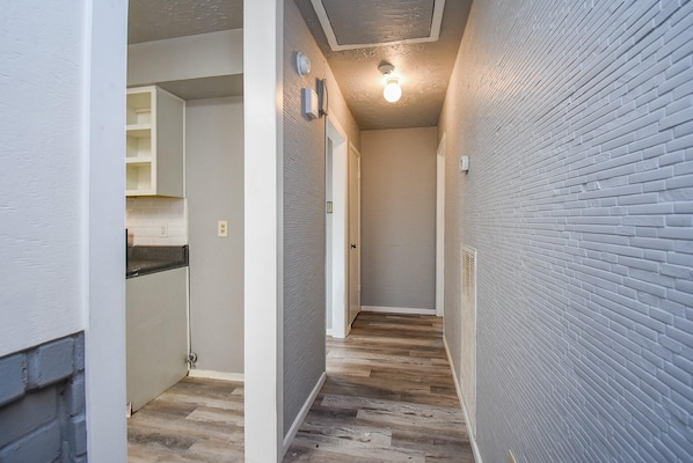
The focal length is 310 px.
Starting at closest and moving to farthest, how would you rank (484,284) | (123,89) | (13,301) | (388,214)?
(13,301)
(123,89)
(484,284)
(388,214)

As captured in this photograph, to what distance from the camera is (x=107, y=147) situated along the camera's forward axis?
0.51m

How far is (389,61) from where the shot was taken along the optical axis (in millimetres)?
2267

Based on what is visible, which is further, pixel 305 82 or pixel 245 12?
pixel 305 82

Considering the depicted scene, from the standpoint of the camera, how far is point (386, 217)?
4073 mm

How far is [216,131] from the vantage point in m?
2.32

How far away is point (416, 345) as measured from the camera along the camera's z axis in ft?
9.89

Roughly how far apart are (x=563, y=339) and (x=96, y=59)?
1.04 meters

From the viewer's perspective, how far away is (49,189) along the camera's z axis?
43cm

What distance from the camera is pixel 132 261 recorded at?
2.36 metres

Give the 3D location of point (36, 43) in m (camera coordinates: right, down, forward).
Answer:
(-0.42, -0.26, 0.41)

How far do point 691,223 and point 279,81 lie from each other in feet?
4.92

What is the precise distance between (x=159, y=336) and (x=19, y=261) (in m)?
2.09

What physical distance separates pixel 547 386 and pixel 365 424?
139 cm

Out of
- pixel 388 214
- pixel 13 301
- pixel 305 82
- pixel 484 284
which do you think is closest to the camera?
pixel 13 301

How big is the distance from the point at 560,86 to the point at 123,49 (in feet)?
2.94

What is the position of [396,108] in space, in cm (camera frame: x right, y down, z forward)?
(53, -131, 323)

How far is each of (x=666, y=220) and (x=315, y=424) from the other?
1949mm

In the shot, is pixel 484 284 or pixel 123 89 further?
pixel 484 284

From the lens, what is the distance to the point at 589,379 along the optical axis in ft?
1.92

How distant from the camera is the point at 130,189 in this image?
2303 millimetres

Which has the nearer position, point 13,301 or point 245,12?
point 13,301

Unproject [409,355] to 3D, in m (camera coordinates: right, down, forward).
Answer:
(0.57, 1.12, 2.79)
